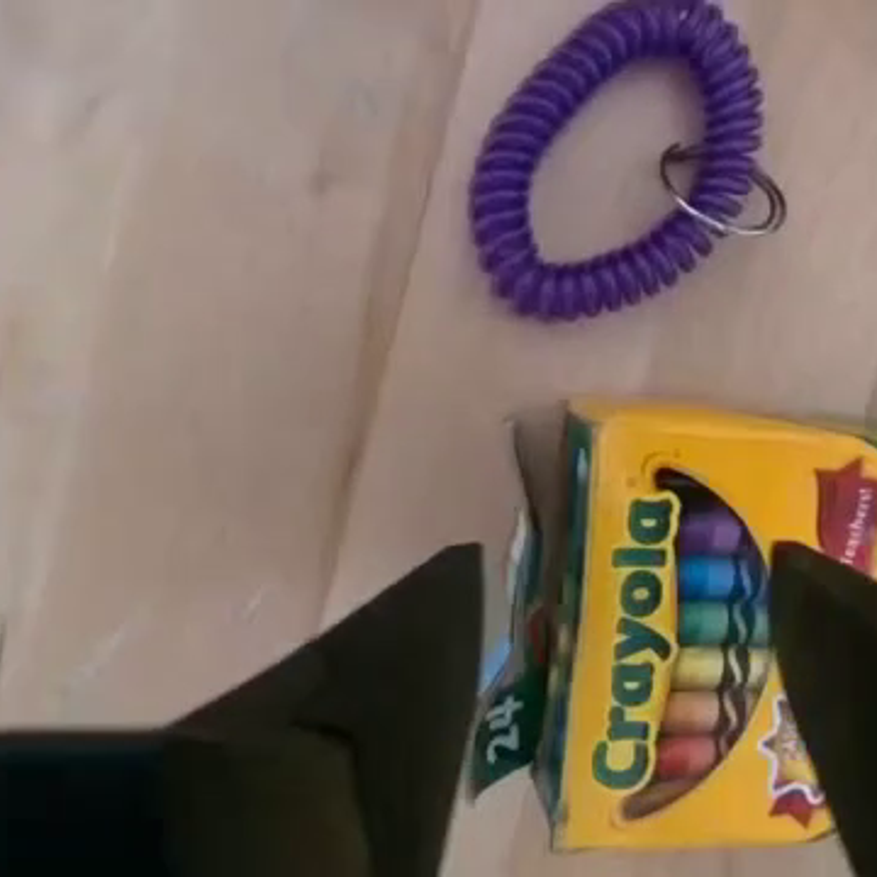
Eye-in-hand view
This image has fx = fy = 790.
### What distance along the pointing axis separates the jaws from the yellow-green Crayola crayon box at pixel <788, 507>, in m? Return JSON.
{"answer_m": 0.022}

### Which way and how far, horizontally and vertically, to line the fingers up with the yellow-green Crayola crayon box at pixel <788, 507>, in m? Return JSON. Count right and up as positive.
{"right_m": 0.027, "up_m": 0.001}

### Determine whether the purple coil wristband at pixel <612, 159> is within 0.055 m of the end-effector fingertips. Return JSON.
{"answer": false}

